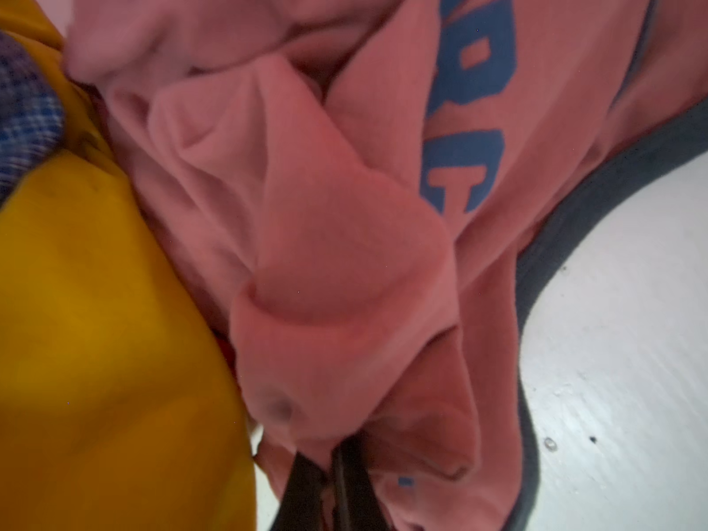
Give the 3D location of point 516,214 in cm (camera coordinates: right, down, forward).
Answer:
(5.6, -1.7, 11.1)

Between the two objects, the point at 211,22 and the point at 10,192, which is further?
the point at 10,192

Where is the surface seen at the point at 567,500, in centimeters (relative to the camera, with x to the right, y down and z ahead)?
(9.2, 9.5, 14.0)

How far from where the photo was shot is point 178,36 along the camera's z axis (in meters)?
0.079

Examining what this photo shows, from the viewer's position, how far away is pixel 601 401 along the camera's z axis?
136mm

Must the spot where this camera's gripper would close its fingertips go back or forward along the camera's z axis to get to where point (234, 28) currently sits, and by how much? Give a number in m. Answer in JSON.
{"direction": "back", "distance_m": 0.017}

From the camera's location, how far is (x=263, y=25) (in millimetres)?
77

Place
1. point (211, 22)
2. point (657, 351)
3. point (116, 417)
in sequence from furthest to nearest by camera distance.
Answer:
1. point (657, 351)
2. point (116, 417)
3. point (211, 22)

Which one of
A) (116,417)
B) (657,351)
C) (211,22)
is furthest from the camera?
(657,351)

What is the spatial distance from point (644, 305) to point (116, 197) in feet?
0.740

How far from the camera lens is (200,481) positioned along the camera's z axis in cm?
10.9

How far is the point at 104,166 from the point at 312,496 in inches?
6.28

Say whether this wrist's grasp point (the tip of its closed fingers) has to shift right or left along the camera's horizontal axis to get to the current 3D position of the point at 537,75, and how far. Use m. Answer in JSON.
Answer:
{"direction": "right", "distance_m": 0.058}

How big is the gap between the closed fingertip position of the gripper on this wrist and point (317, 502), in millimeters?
31

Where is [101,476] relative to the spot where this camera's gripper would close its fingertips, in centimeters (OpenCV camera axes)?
(-7.6, 1.8, 0.0)

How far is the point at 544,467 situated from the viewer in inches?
5.57

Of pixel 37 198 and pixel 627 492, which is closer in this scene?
pixel 37 198

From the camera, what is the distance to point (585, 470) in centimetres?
13.8

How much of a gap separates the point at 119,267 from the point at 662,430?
22.6cm

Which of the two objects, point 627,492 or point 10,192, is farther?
point 627,492

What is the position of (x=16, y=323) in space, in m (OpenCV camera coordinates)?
(-0.117, 0.019, 0.091)

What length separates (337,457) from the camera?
0.075 m

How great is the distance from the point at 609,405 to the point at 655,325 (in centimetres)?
3.5

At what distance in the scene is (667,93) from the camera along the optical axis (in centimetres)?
10.6

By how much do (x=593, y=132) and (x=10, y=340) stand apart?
0.679 feet

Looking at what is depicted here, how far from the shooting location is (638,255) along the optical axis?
13.1 centimetres

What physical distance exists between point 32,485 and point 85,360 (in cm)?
3.6
